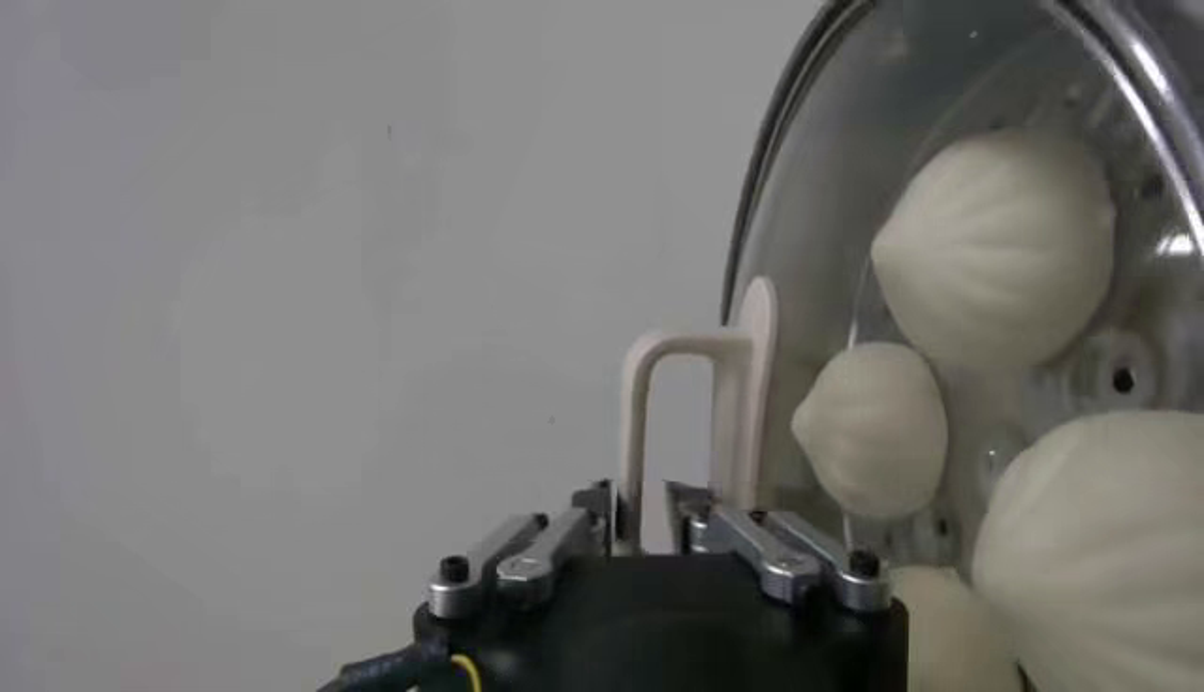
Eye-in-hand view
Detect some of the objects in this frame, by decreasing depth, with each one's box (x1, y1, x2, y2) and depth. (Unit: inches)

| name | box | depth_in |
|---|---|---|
| white steamed bun | [792, 342, 946, 519] | 9.7 |
| white steamed bun | [892, 566, 1022, 692] | 7.9 |
| white steamed bun | [871, 130, 1114, 369] | 7.0 |
| white steamed bun | [973, 412, 1204, 692] | 5.0 |

